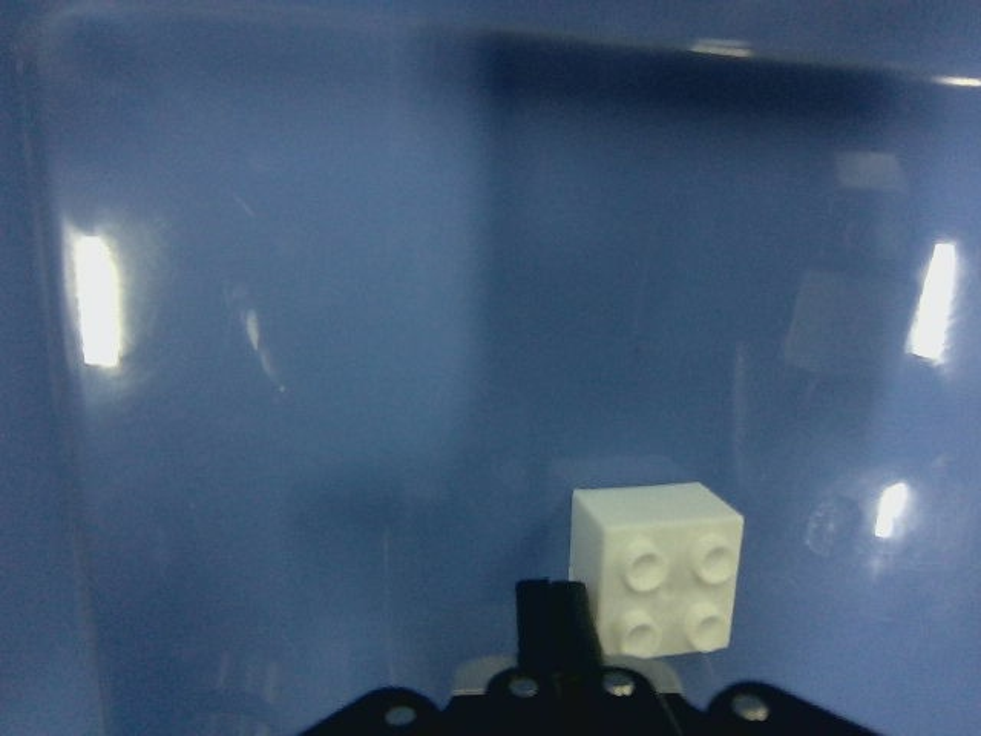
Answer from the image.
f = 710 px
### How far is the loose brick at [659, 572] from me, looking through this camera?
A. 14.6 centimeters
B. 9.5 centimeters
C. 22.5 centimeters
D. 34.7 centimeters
A. 14.6 centimeters

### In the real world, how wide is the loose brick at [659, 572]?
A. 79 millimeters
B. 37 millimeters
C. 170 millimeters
B. 37 millimeters

